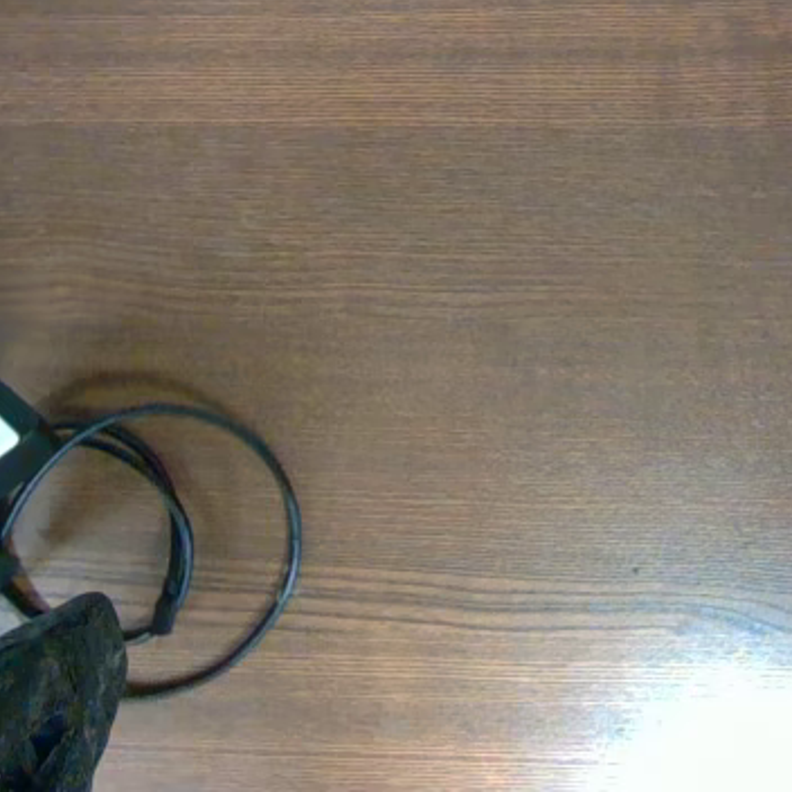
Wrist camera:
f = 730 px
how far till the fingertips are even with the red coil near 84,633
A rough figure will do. I can't see the red coil here.
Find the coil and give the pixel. 293,536
